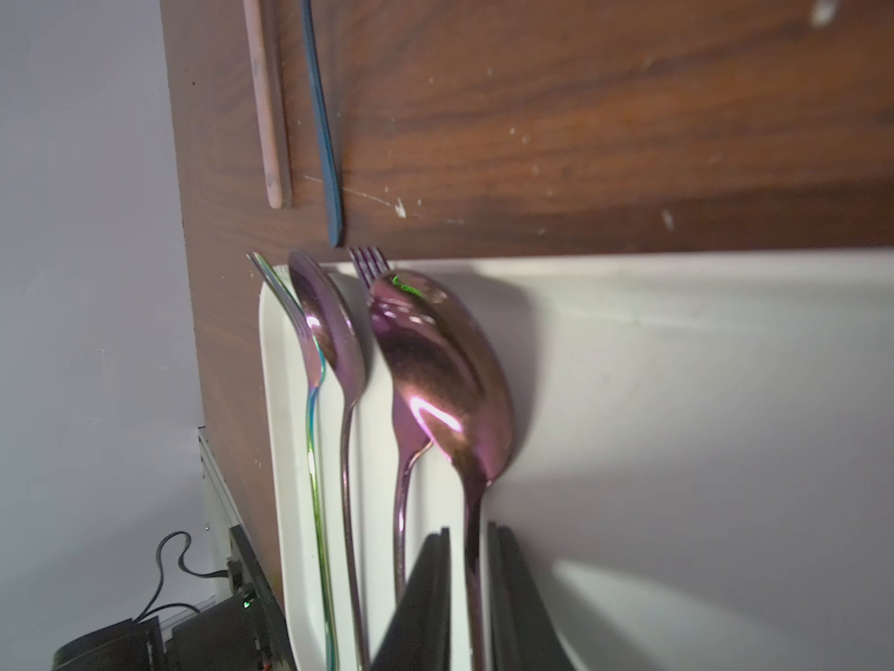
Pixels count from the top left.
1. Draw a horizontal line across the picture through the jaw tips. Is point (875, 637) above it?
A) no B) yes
A
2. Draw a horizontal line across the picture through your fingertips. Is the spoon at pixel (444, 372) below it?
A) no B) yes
A
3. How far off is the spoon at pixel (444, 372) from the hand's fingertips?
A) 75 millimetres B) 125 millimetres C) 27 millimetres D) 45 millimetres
D
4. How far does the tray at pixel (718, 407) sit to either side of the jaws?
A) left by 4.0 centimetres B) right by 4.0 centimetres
B
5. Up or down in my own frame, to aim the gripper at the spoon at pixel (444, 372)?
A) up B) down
A
